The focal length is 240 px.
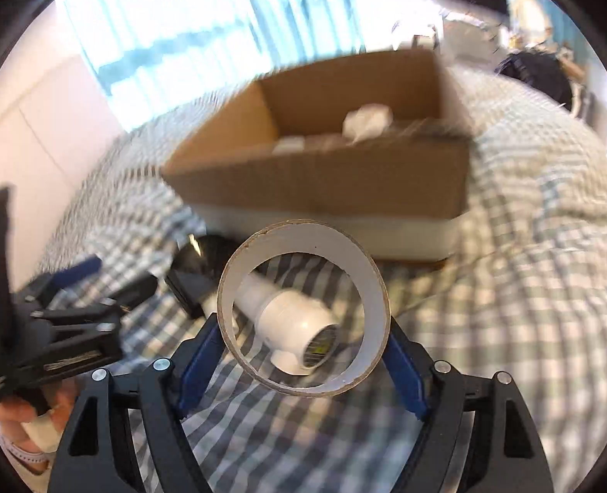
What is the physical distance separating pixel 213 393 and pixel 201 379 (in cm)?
8.4

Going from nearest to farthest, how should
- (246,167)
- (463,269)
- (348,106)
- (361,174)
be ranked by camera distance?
(361,174) < (246,167) < (463,269) < (348,106)

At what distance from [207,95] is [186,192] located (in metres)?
0.540

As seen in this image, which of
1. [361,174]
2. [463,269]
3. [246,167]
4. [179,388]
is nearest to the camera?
[179,388]

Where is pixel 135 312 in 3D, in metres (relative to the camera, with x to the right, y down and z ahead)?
(-0.146, 0.056, 0.163)

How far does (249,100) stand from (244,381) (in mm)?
283

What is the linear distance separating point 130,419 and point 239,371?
9.7cm

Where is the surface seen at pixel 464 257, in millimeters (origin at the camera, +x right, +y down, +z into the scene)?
(120, 7, 148)

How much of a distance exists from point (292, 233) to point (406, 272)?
0.090 m

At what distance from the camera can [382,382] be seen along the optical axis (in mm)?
108

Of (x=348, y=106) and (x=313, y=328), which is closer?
(x=313, y=328)

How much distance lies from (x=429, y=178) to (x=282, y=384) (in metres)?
0.142

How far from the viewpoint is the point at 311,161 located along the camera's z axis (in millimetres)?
101

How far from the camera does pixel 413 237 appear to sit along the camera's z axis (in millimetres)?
124

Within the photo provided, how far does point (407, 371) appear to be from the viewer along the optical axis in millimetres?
70

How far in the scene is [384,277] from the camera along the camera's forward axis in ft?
0.525

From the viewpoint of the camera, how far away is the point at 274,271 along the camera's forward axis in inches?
8.01

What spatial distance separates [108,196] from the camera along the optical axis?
31.5 cm

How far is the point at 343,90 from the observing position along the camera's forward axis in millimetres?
222

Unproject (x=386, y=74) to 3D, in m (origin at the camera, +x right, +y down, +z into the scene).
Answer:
(0.086, -0.178, 0.187)

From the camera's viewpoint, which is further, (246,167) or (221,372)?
(221,372)

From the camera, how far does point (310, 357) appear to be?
5.00 inches

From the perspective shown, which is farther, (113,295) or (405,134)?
(113,295)
